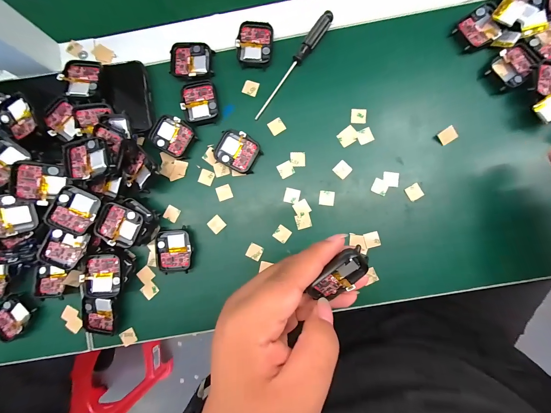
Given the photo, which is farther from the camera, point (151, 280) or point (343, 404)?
point (151, 280)

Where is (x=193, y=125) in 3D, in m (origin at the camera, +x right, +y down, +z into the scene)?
(-0.088, -0.087, 0.257)

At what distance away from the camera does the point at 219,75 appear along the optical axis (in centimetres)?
26.1

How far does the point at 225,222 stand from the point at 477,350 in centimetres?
34.9

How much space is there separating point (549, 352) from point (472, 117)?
413 millimetres

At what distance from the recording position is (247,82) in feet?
0.861

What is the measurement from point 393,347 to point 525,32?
35.9cm

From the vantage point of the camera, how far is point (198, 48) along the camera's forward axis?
0.848 feet

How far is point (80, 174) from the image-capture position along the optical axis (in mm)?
225

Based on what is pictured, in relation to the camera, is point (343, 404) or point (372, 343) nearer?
point (343, 404)

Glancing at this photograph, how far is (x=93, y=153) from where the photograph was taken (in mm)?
228

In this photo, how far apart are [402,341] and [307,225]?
188 millimetres

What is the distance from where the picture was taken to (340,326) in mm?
302

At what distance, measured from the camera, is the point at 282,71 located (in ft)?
0.853

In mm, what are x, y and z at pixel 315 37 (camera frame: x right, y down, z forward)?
(42, -176, 250)

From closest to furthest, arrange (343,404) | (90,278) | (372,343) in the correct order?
(343,404) → (90,278) → (372,343)

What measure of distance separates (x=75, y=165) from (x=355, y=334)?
0.353 meters

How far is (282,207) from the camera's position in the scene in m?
0.257

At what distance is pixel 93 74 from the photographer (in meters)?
0.249

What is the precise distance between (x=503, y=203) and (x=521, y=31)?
175mm

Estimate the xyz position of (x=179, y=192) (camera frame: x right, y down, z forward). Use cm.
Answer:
(-10.6, -1.5, 26.5)

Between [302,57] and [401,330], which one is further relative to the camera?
[401,330]

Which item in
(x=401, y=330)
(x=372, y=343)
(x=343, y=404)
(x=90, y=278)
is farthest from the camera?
(x=401, y=330)
